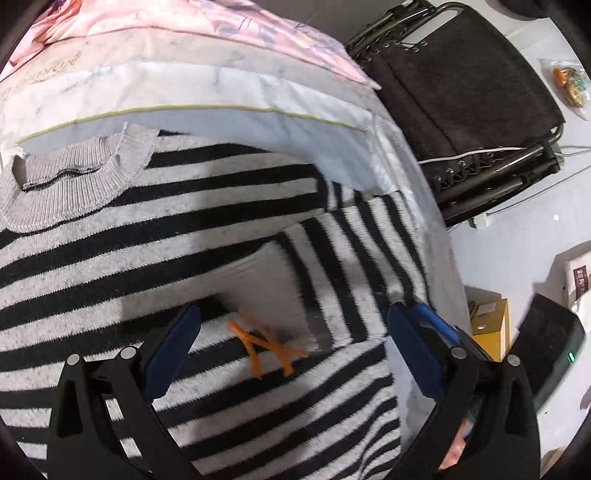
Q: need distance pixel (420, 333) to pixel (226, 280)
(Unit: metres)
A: roughly 0.112 metres
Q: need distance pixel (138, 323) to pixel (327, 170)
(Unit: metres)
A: roughly 0.216 metres
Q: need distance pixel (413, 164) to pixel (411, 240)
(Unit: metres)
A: roughly 0.240 metres
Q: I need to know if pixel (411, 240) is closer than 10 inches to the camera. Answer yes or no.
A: yes
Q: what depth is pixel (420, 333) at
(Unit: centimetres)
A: roughly 7.9 centimetres
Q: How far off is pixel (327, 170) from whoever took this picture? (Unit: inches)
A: roughly 9.0 inches
